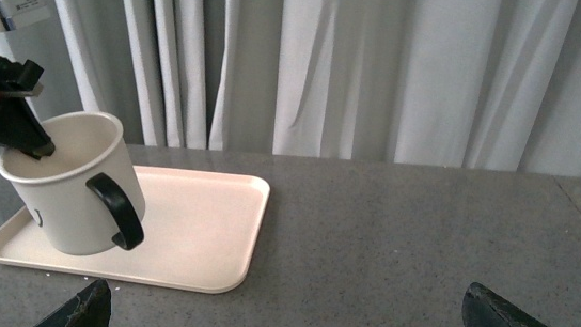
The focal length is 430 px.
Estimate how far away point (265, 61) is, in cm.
63.3
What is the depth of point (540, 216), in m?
0.54
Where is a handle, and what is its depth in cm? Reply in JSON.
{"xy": [129, 235], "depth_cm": 35.9}
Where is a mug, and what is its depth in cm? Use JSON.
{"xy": [82, 193], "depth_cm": 33.7}
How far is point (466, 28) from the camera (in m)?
0.52
